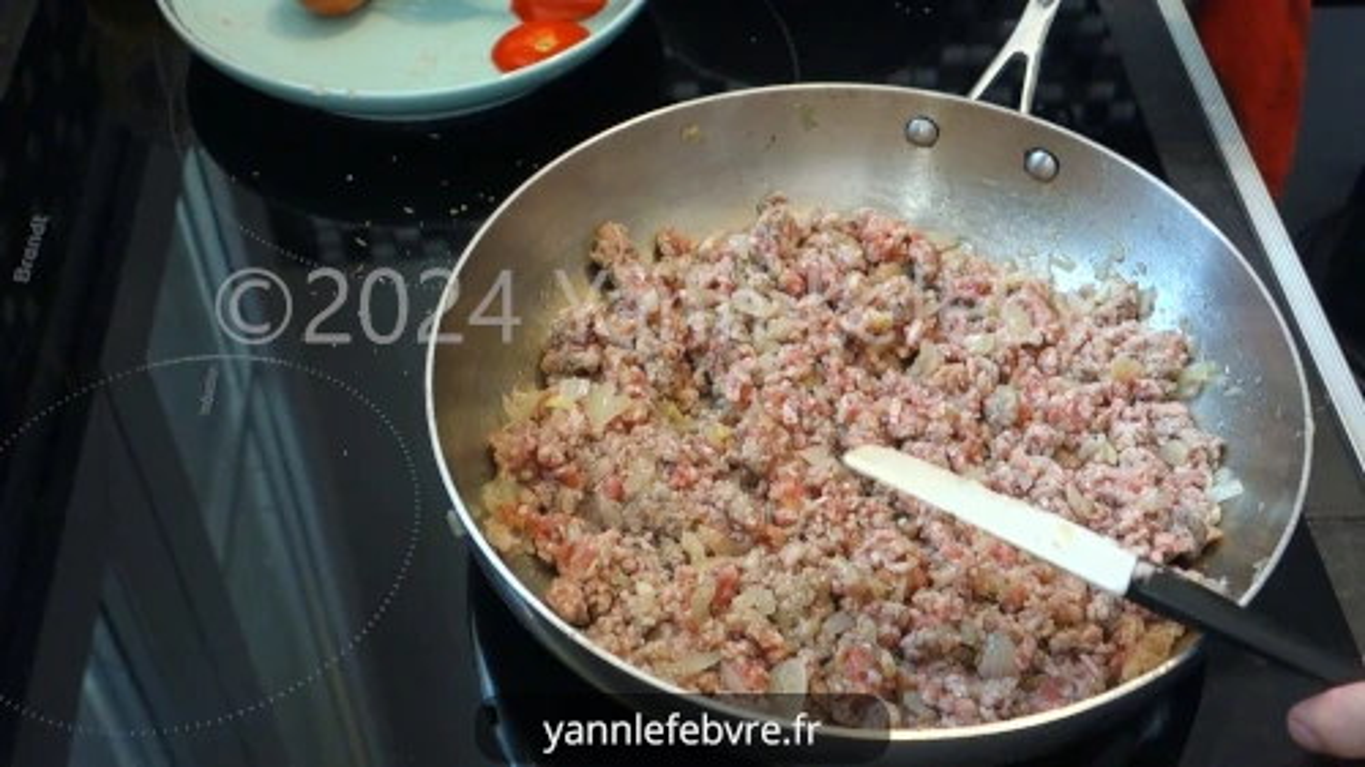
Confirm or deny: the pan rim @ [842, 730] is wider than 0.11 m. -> yes
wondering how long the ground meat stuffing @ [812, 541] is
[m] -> around 0.245 m
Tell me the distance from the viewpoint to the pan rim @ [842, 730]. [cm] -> around 57.2 cm
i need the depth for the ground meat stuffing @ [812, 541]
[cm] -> around 65.1 cm
